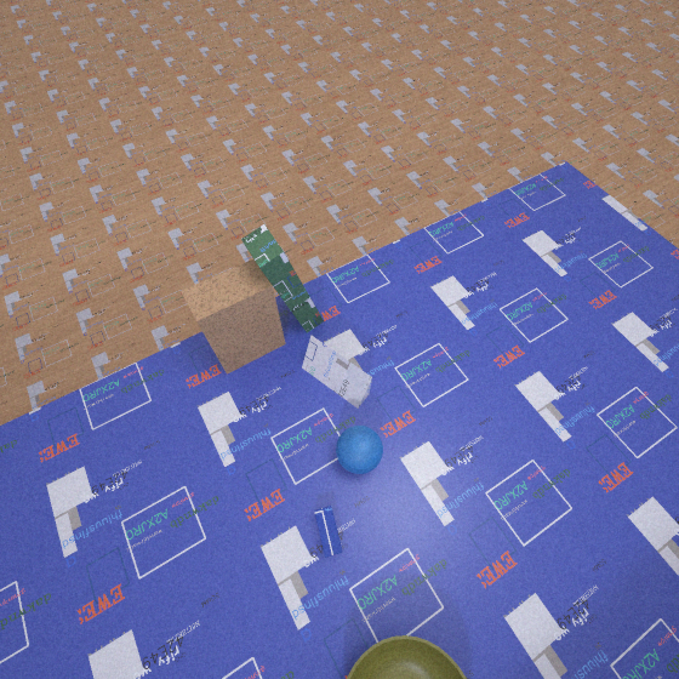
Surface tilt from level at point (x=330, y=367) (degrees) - 66°
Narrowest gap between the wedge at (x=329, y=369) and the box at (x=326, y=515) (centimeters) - 14.0 centimeters
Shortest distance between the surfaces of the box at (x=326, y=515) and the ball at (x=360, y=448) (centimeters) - 4.8 centimeters
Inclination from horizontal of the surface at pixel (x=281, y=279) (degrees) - 90°
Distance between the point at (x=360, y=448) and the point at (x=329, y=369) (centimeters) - 13.3 centimeters
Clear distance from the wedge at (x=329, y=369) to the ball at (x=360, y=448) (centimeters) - 4.3 centimeters
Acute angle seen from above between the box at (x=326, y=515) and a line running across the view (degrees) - 75°
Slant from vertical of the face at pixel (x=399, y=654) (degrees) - 48°
